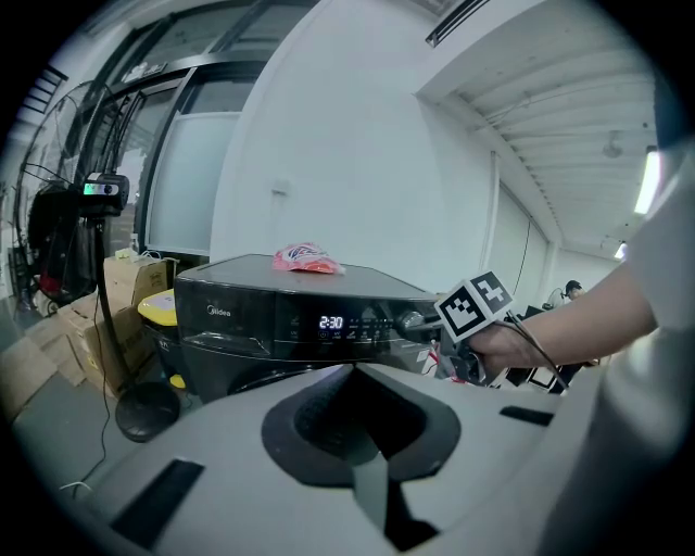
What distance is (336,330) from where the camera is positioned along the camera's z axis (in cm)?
28.4

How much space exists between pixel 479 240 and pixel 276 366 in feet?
6.15

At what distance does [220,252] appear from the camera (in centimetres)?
82.1

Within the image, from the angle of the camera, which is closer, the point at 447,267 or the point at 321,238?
the point at 321,238

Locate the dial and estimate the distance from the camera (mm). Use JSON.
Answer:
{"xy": [413, 320], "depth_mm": 327}

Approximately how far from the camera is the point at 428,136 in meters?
0.98

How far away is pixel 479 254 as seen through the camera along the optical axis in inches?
55.07

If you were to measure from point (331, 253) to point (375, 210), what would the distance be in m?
0.40

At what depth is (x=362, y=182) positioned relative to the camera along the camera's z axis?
3.115 feet

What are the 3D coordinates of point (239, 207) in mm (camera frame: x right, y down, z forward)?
(-635, -414, 798)

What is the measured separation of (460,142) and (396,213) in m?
1.06

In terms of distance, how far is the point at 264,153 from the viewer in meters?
0.76

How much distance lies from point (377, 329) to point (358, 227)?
2.706ft

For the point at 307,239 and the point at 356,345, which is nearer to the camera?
the point at 356,345

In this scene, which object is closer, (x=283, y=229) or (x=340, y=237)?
(x=283, y=229)

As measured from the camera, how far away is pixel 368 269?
2.436ft

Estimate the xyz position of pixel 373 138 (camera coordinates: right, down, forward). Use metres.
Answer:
(0.156, -0.943, 0.889)

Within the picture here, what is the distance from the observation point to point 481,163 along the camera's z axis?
1.18 metres
